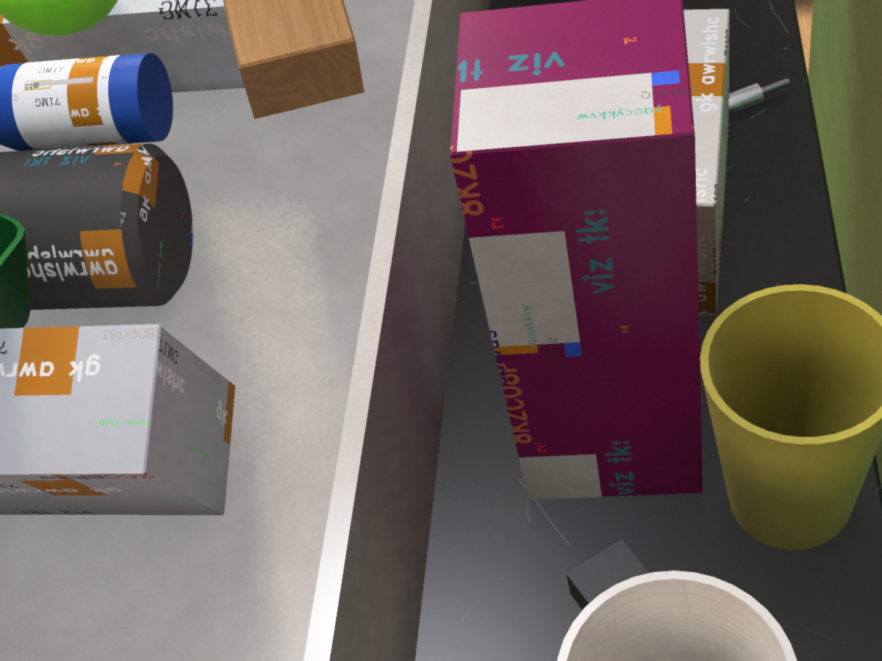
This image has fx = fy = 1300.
The box at pixel (586, 238) — depth?
(a) 22.0cm
(b) 43.9cm

b

Is the cup at pixel (797, 391) nearer than 100cm to the camera or not?
(a) No
(b) Yes

b

For this image, determine the depth of the plug at pixel (753, 95).
(a) 69.7cm
(b) 328.9cm
(c) 196.1cm
(d) 116.9cm

a

Estimate the camera's range to the spot at pixel (180, 398).
(a) 54.9cm
(b) 25.1cm

a

If you measured straight from the plug at pixel (753, 95) to the box at pixel (586, 238) with a ruler, what would you get?
(a) 108.6cm
(b) 57.0cm
(c) 29.9cm

c

Estimate how far from the lens the spot at pixel (311, 116) is.
(a) 159.5cm
(b) 75.6cm

b

I need to know which of the spot at pixel (376, 415) and the spot at pixel (375, 153) is farther from the camera.
(a) the spot at pixel (375, 153)
(b) the spot at pixel (376, 415)

a

Based on this photo, what's the distance between the spot at pixel (311, 116) and the cup at pixel (797, 391)?
(a) 63.6cm
(b) 34.4cm

b

